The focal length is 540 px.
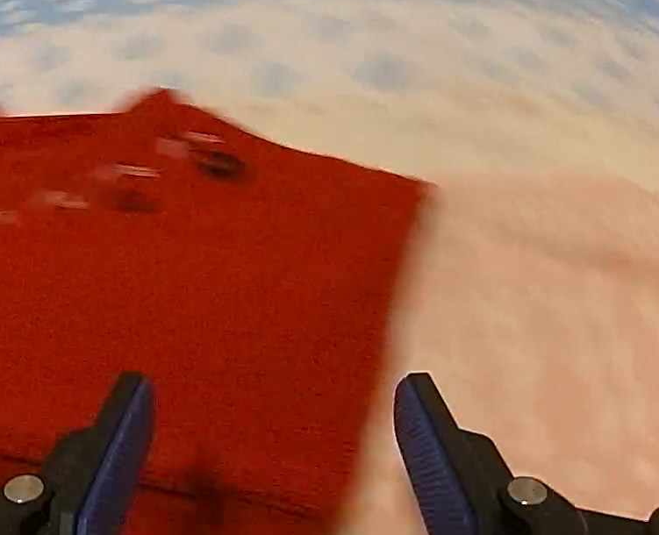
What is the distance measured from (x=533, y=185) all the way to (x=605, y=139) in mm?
72

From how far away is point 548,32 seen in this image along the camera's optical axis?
14.80 inches

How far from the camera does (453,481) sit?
8.3 centimetres

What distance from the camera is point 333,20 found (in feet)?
1.18

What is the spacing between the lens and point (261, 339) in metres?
0.19

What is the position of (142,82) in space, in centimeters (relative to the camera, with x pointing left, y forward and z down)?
(12.3, 32.8, -12.3)

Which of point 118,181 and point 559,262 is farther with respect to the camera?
point 118,181

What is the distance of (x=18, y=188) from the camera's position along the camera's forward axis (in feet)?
0.84

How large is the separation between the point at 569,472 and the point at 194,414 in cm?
13.0

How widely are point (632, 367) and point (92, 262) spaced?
23.0 centimetres

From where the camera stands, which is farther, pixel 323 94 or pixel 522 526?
pixel 323 94

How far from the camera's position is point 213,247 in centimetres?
22.5

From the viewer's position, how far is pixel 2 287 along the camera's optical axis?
0.21 metres

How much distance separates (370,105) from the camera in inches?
12.01

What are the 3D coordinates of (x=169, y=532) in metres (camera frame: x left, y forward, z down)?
(0.047, 0.147, 0.083)

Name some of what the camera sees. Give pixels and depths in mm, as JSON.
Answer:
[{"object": "sweater", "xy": [55, 308], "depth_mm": 199}]

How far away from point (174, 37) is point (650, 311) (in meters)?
0.35

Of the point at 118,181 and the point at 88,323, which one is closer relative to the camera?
the point at 88,323
